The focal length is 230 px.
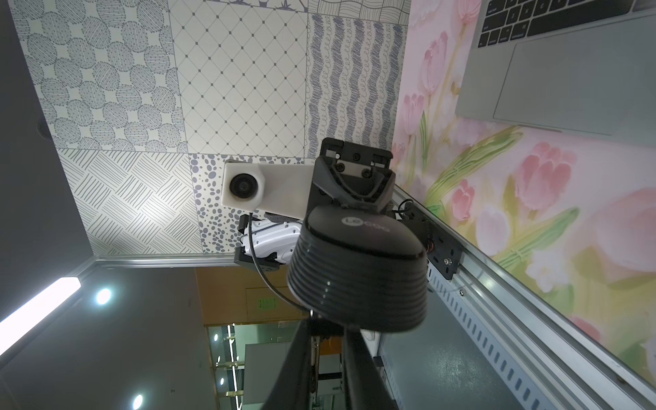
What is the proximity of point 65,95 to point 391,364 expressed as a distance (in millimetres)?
1112

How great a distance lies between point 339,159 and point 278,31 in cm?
57.7

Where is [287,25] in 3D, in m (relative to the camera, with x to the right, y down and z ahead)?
(-0.099, -0.426, 0.600)

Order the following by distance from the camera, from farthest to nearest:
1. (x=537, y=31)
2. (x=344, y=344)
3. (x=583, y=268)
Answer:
(x=537, y=31) > (x=583, y=268) > (x=344, y=344)

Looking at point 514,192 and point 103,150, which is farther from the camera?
point 103,150

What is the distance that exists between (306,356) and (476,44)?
0.460 meters

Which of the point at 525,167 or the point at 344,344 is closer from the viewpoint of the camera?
the point at 344,344

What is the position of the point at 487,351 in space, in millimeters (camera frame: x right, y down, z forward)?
(243, 210, 342)

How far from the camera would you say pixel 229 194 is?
0.189 meters

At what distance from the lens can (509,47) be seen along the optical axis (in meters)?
0.300

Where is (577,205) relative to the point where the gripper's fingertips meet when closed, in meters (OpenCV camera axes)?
(0.258, -0.045, 0.140)

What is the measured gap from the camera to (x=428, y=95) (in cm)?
49.6

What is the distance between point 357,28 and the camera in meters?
0.624

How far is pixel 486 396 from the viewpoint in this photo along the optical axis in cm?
34.3

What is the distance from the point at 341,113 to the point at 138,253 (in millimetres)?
790

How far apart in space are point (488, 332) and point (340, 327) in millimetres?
373

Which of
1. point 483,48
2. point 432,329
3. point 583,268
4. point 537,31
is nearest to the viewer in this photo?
point 583,268

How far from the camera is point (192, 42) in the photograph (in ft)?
1.915

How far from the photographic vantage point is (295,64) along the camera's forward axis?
632 millimetres

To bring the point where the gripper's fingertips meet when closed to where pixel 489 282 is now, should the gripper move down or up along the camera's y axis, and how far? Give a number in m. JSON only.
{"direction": "down", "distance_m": 0.064}

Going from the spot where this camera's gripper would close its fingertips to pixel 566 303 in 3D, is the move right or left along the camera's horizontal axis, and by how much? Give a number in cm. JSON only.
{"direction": "right", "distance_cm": 25.7}

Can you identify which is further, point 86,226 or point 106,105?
point 86,226

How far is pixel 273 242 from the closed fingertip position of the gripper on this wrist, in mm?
342

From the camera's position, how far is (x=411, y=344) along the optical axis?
55.7 centimetres

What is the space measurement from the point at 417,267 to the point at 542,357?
312 mm

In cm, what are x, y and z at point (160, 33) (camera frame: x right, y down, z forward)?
(-41.0, -38.5, 56.9)

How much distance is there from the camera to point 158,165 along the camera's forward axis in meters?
0.674
